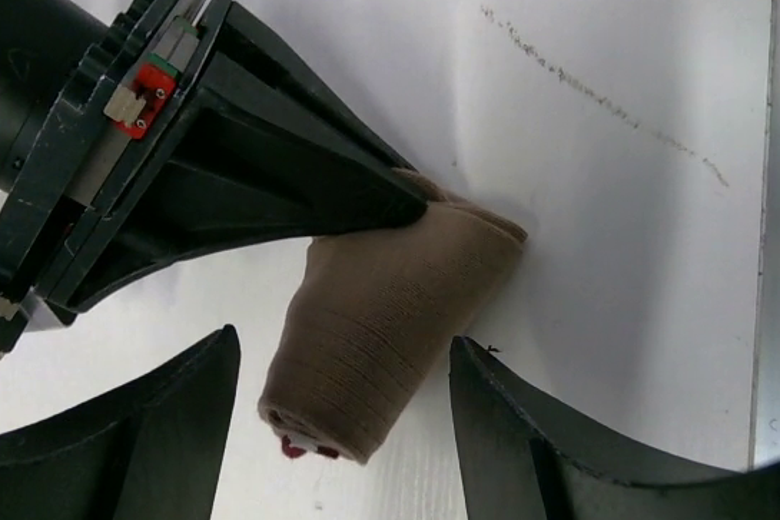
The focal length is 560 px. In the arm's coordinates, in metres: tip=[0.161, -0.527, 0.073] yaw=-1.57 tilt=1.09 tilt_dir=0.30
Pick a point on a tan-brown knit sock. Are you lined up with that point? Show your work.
Tan-brown knit sock: pixel (382, 301)
Going straight down, the gripper lands at: (356, 347)
Offset right in the image ~ 0.003 m
Offset up in the image ~ 0.013 m
Image right, in the arm's axes = (cos(yaw), sin(yaw)) = (cos(-1.57), sin(-1.57)) = (0.001, -1.000)
Image up, in the arm's axes = (-sin(yaw), cos(yaw)) = (1.000, 0.001)
Move = offset right * image right + offset up * image up = 0.003 * (0.001, -1.000) + 0.013 * (1.000, 0.001) = (0.013, -0.003) m
Target = tip + move = (0.161, -0.527) + (0.013, -0.003) = (0.174, -0.530) m
Length of the move = sqrt(0.013**2 + (-0.003)**2) = 0.013 m
Lined up (within 0.02 m)? 0.013 < 0.02, so yes
